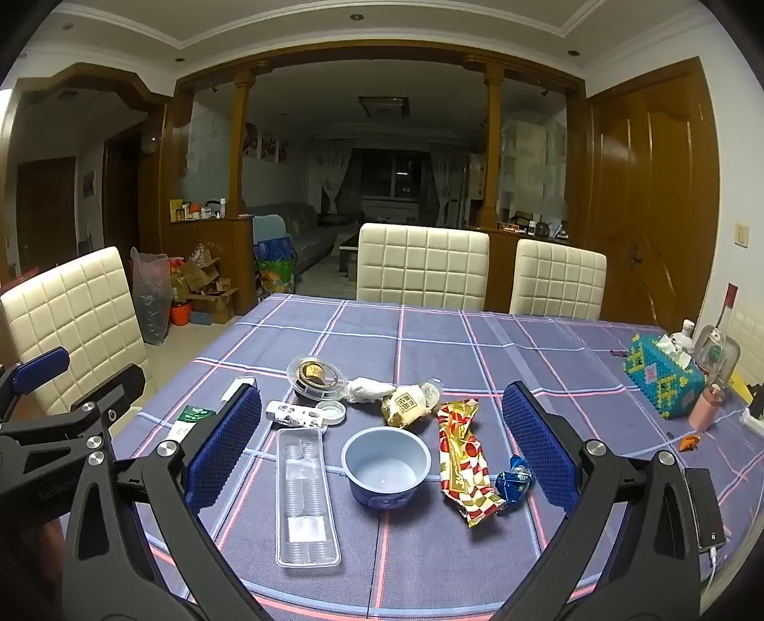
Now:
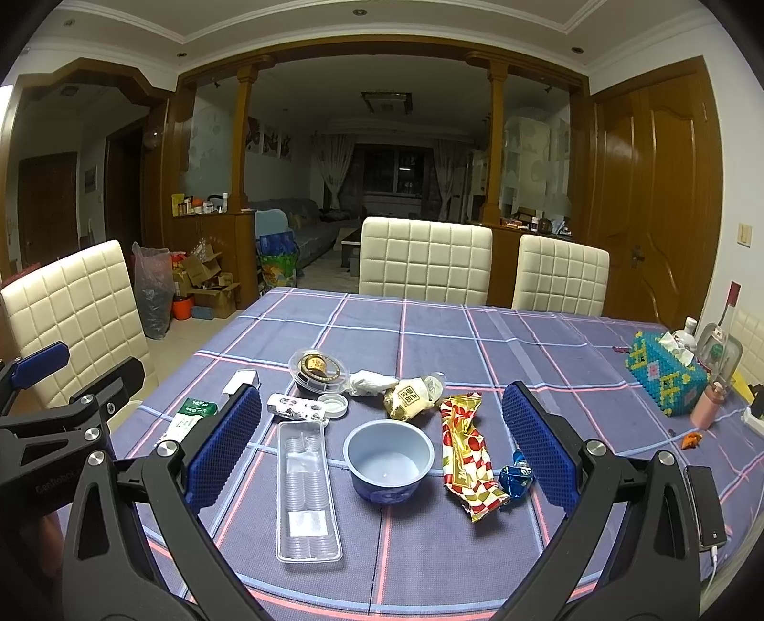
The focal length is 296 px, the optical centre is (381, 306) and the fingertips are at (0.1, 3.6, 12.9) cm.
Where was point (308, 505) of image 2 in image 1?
[307, 511]
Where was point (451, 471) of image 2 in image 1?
[448, 477]
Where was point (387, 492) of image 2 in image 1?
[385, 498]
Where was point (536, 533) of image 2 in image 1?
[533, 537]
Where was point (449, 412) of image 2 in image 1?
[446, 418]
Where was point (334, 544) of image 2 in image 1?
[333, 549]
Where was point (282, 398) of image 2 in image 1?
[281, 405]
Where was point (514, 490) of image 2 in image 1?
[511, 495]
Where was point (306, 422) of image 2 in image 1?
[304, 429]
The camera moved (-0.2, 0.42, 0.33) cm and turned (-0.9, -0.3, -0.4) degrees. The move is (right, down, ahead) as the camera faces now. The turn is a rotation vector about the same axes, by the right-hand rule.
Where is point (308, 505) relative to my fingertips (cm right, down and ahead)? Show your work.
In image 1: (307, 511)
Lens distortion: too large to triangulate
Depth ≈ 23.2 cm
Right of the camera ≈ -7.1 cm
Down from the camera ≈ 19.3 cm
Offset = (right, down, depth) − fingertips = (-7.1, 19.3, 23.2) − (0.1, 3.6, 12.9) = (-7.2, 15.7, 10.3) cm
Would closing now pinch that exact spot? no
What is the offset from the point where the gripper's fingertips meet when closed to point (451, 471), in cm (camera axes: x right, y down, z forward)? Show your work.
In image 1: (448, 477)
Lens distortion: too large to triangulate
Depth ≈ 26.7 cm
Right of the camera ≈ 7.4 cm
Down from the camera ≈ 17.3 cm
Offset = (right, down, depth) − fingertips = (7.4, 17.3, 26.7) − (0.1, 3.6, 12.9) = (7.3, 13.7, 13.8) cm
Would closing now pinch that exact spot? no
